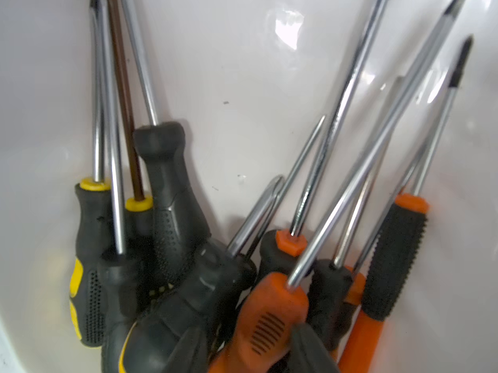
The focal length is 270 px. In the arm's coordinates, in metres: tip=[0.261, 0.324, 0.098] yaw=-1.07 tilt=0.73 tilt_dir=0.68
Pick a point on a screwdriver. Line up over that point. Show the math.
Screwdriver: at (409, 208)
Where the gripper would land: (248, 341)
Error right in the picture ≈ 0.058 m
Error up in the picture ≈ 0.044 m
Picture right, in the arm's axes = (cos(yaw), sin(yaw)) = (cos(-1.07), sin(-1.07)) = (0.480, -0.877)
Picture up, in the arm's axes = (-sin(yaw), cos(yaw)) = (0.877, 0.480)
Move = error right × picture right + error up × picture up = 0.058 × (0.480, -0.877) + 0.044 × (0.877, 0.480) = (0.066, -0.030) m
Goal = tip + move = (0.261, 0.324) + (0.066, -0.030) = (0.327, 0.294) m
Length of the move = √(0.066² + (-0.030)²) = 0.072 m
Already lined up (within 0.02 m)? 0.072 ≥ 0.02, so no
